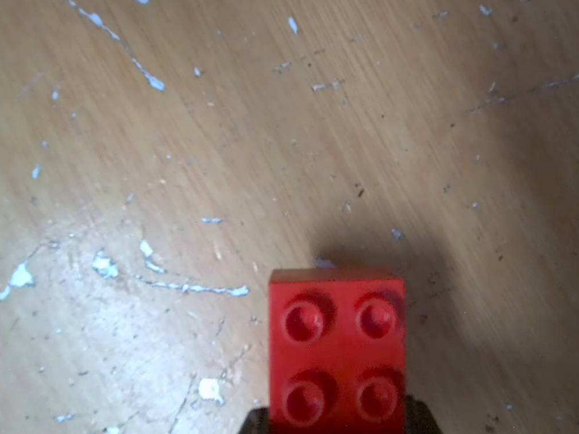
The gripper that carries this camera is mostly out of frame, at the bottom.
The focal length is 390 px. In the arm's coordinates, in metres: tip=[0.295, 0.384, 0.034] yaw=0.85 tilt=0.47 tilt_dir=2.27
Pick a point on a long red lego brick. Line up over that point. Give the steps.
Long red lego brick: at (337, 344)
Going straight down, the gripper lands at: (323, 429)
Gap right in the image ≈ 0.002 m
Gap up in the image ≈ 0.023 m
Image right, in the arm's axes = (cos(yaw), sin(yaw)) = (cos(0.85), sin(0.85)) = (0.660, 0.751)
Image up, in the arm's axes = (-sin(yaw), cos(yaw)) = (-0.751, 0.660)
Move = gap right × image right + gap up × image up = 0.002 × (0.660, 0.751) + 0.023 × (-0.751, 0.660) = (-0.016, 0.017) m
New position = tip + move = (0.295, 0.384) + (-0.016, 0.017) = (0.279, 0.401) m
Length of the move = √((-0.016)² + 0.017²) = 0.023 m
Already lined up (within 0.02 m)? 0.023 ≥ 0.02, so no
